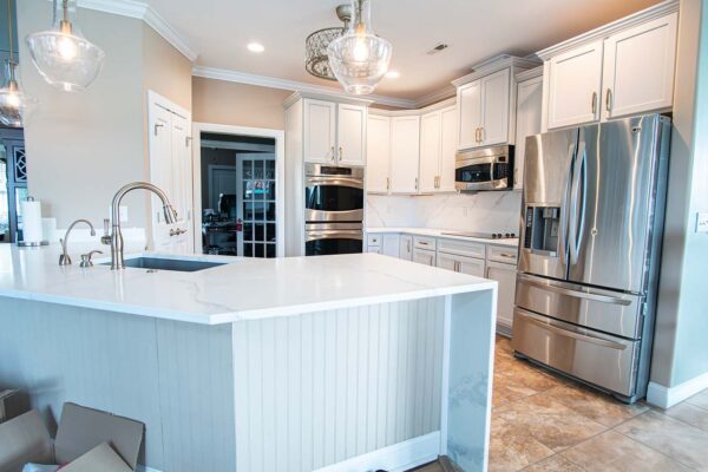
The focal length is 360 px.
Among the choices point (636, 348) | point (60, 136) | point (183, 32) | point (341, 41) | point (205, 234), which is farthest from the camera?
point (205, 234)

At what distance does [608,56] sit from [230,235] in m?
6.63

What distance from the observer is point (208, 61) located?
381cm

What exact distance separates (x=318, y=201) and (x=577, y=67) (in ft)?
8.81

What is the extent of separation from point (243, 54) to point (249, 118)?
772mm

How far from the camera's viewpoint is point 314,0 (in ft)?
8.66

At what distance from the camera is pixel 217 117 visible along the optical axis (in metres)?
4.09

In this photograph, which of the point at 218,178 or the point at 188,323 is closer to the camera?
the point at 188,323

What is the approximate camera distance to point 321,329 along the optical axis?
1472mm

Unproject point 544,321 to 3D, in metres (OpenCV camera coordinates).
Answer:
(1.42, 0.64, 2.69)

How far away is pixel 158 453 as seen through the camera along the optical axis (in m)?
1.46

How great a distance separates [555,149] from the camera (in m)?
2.56

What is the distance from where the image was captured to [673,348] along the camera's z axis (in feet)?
7.22

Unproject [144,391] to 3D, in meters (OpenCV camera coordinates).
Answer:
(-0.84, 0.62, 1.44)

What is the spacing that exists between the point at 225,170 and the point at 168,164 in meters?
5.29

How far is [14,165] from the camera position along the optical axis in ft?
13.0

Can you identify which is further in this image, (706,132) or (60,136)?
(60,136)

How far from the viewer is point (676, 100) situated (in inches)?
84.4

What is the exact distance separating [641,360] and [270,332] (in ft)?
7.60

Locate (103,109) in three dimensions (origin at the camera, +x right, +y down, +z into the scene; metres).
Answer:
(-1.90, -0.96, 2.73)

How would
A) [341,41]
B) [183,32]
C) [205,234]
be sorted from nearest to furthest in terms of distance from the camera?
[341,41] → [183,32] → [205,234]

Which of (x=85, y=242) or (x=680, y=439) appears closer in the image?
(x=680, y=439)

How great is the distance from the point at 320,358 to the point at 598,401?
78.5 inches
